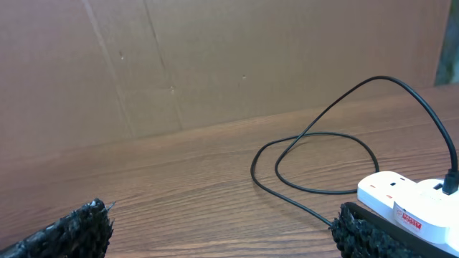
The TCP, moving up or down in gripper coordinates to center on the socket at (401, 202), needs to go 103 millimeters down.
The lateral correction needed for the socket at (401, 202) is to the right.
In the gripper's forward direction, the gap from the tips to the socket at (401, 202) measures 120 millimeters.
